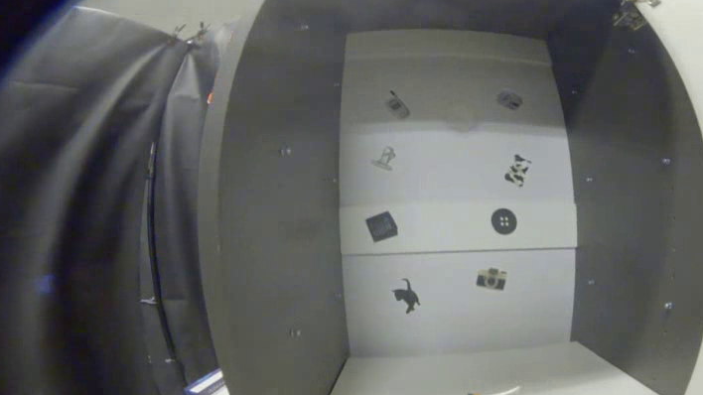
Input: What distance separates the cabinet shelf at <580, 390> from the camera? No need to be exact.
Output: 21 centimeters
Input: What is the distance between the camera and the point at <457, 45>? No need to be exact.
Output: 51 centimeters
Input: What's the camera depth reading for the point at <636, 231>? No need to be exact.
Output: 25 centimeters
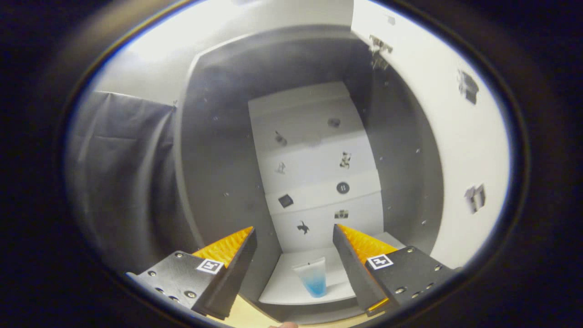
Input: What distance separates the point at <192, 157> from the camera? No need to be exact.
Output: 18 centimeters
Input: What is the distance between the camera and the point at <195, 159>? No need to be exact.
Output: 19 centimeters
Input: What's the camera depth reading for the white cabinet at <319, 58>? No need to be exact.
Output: 28 centimeters
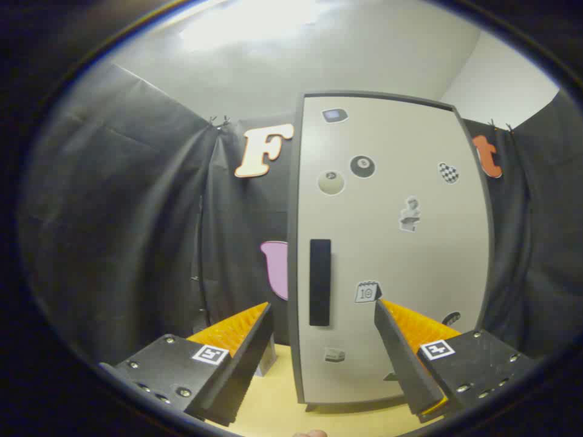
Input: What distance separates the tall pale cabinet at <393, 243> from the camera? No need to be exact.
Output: 29 centimeters
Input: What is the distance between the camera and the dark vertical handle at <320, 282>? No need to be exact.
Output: 29 centimeters
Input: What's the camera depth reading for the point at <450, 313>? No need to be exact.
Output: 23 centimeters
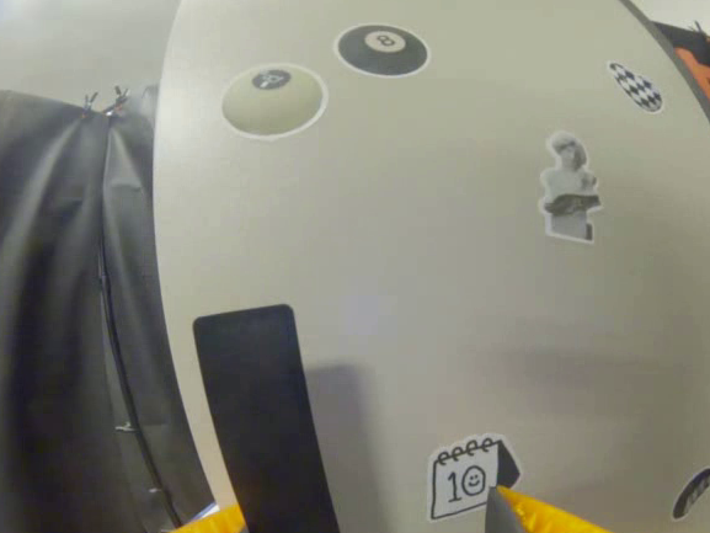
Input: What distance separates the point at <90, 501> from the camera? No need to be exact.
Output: 57 centimeters
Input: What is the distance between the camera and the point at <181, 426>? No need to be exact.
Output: 73 centimeters
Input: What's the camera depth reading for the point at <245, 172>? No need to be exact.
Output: 15 centimeters
